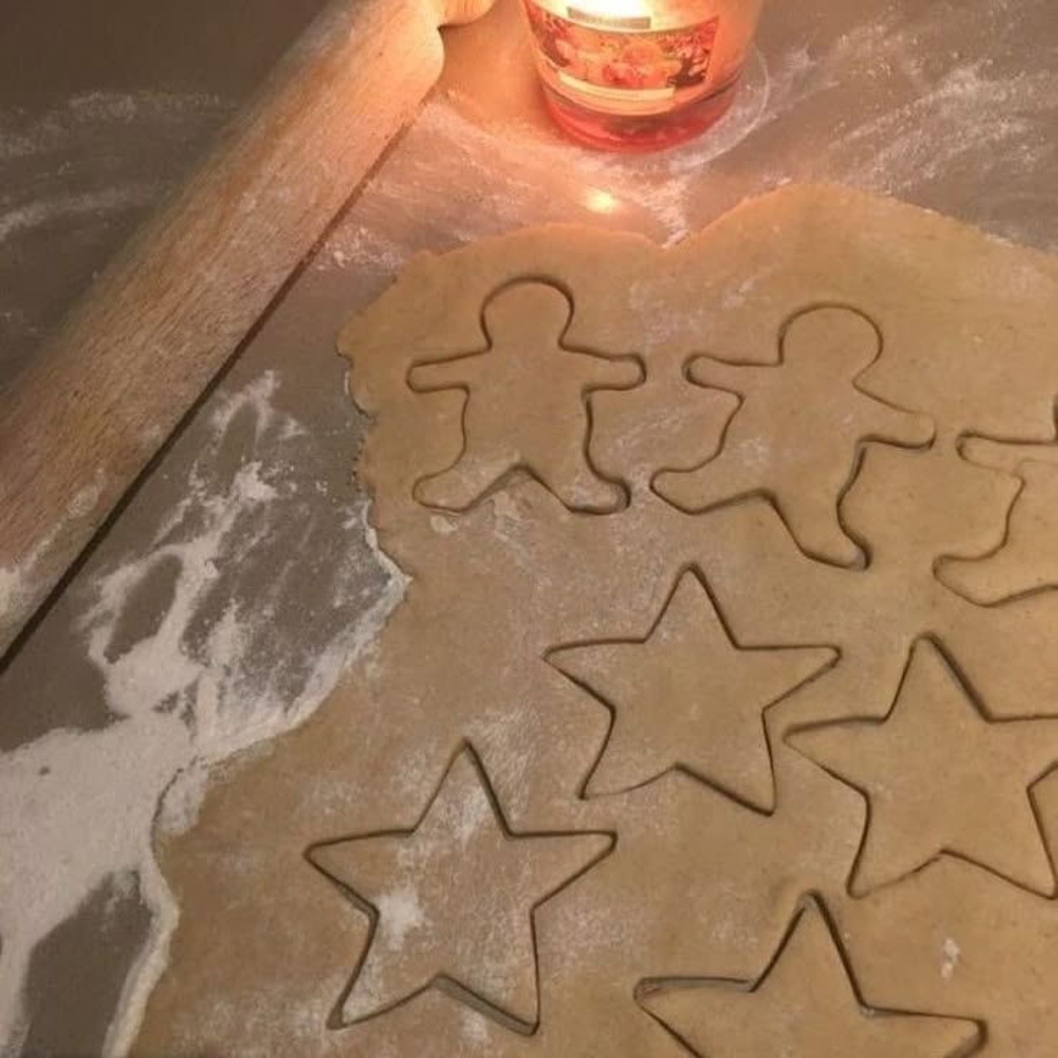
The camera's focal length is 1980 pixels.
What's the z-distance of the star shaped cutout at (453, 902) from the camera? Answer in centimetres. I'd say 47.3 cm.
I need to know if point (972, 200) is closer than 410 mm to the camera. No.
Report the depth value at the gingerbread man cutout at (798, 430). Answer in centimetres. I'd estimate 52.4 cm.
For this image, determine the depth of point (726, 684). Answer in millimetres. Maybe 489 mm.
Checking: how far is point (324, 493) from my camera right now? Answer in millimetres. 536 mm or so.
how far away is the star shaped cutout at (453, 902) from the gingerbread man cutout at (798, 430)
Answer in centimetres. They're about 15.4 cm apart.
